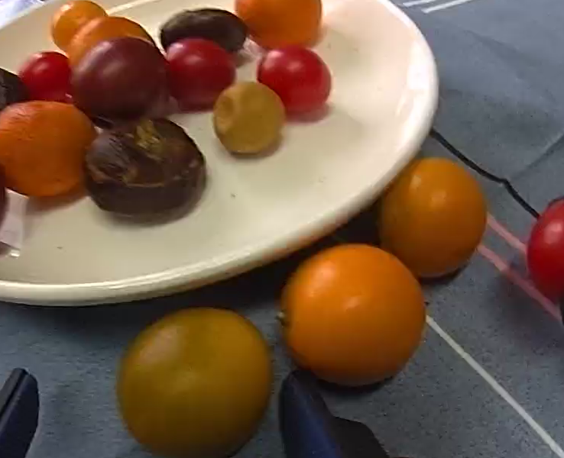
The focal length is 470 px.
* **the greenish-yellow orange at (193, 384) range from camera:** 9.8 centimetres
* **the surface at (320, 442) or the surface at (50, 75) farther away:** the surface at (50, 75)
* **the surface at (186, 147) camera depth:** 15.9 centimetres
* **the surface at (376, 301) distance from viewpoint:** 11.1 centimetres
* **point-to-point distance the surface at (376, 301)–the surface at (54, 20):** 23.8 centimetres
* **the surface at (54, 20)-the surface at (474, 168) closer to camera:** the surface at (474, 168)
* **distance from the surface at (320, 442) to the greenish-yellow orange at (193, 384):** 3.1 centimetres
